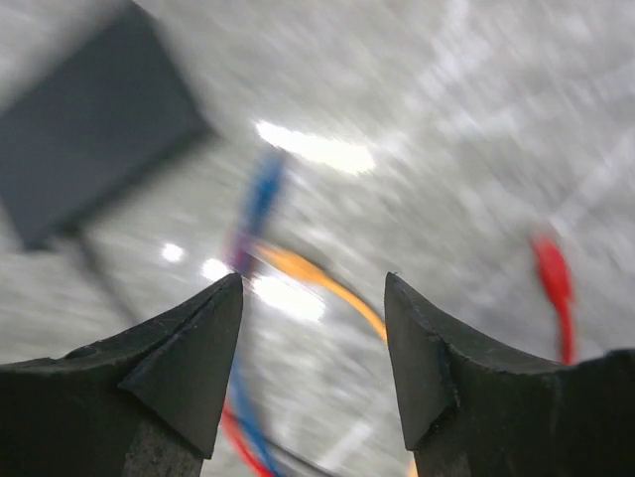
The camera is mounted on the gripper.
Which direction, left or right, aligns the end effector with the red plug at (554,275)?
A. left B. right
B

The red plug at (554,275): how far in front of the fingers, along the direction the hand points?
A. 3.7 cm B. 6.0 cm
A

